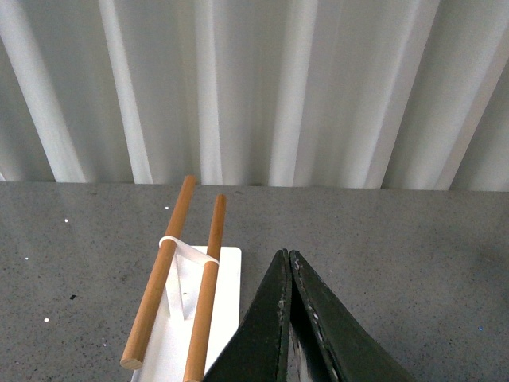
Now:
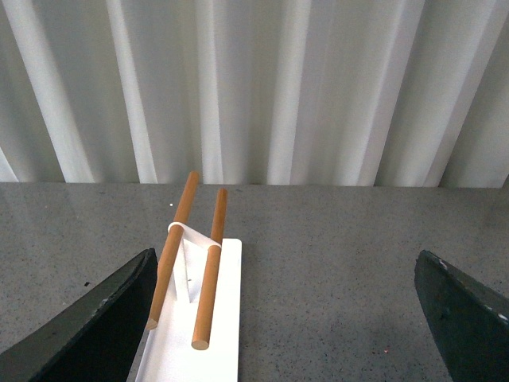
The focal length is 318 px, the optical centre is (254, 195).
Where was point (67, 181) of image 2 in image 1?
[57, 180]
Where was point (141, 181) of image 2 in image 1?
[136, 182]
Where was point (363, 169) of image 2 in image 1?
[370, 171]
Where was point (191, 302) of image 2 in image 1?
[185, 319]
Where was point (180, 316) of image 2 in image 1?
[174, 335]
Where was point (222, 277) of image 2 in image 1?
[219, 290]
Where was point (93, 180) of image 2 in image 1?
[84, 180]
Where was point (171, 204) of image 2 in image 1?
[166, 208]
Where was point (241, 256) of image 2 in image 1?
[240, 267]
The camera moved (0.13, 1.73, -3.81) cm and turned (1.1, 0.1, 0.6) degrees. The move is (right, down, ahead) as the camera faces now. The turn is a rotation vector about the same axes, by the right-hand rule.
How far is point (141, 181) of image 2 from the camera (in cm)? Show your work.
In image 1: (136, 182)
Lens distortion: small
Corrected for the turn = (136, 182) rotated by (-1.1, -0.1, -0.6) degrees = (135, 189)
Disparity in y = 189 - 181 = 8 px, too small to triangulate
Depth by eye ≈ 68.9 cm
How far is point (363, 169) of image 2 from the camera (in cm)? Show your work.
In image 1: (370, 171)
Lens distortion: small
Corrected for the turn = (370, 171) rotated by (-1.1, -0.1, -0.6) degrees = (369, 176)
Disparity in y = 176 - 169 = 7 px, too small to triangulate
Depth by eye ≈ 68.8 cm
